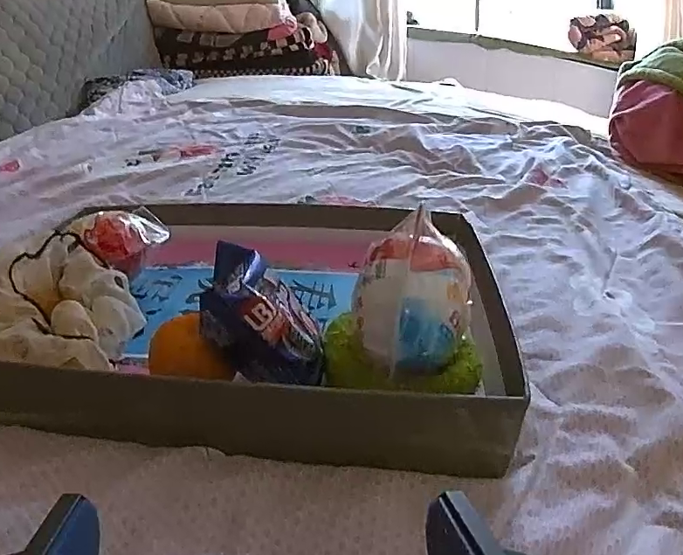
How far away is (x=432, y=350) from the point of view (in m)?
0.208

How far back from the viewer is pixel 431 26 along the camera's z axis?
285.3 cm

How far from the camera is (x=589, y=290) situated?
34.7 centimetres

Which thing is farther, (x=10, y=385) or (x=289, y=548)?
(x=10, y=385)

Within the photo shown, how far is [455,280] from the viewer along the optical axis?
0.709 ft

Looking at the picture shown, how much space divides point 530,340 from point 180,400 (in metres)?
0.198

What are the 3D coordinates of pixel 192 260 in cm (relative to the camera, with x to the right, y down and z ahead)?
(-10.4, -1.3, 36.9)

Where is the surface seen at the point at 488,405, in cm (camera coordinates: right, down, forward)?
(5.3, 4.4, 18.3)

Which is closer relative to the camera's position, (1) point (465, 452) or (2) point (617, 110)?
(1) point (465, 452)

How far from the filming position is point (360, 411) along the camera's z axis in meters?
0.186

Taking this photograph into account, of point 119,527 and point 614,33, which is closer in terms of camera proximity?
point 119,527

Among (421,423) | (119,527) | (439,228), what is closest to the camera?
(119,527)

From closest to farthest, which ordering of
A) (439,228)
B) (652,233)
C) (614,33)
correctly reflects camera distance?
(439,228) < (652,233) < (614,33)

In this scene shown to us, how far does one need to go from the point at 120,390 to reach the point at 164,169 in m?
0.419

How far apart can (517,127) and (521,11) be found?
2.809 metres

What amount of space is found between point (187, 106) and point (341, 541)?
0.946m

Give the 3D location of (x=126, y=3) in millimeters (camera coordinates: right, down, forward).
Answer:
(-659, -928, 1500)

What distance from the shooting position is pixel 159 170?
1.830ft

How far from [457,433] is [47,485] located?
0.156 metres

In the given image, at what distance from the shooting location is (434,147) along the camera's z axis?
0.690 m

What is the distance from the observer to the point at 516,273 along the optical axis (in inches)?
14.89

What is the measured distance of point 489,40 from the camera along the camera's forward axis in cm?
262.0

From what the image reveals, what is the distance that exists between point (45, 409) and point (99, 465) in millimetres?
41
